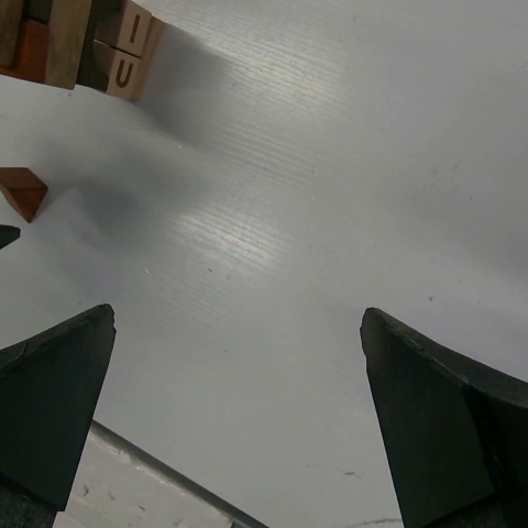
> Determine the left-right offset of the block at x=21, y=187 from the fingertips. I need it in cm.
18.7 left
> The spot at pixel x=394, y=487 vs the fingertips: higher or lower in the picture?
lower
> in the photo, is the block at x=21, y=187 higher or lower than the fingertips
higher
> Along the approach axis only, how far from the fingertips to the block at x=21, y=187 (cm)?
19.1
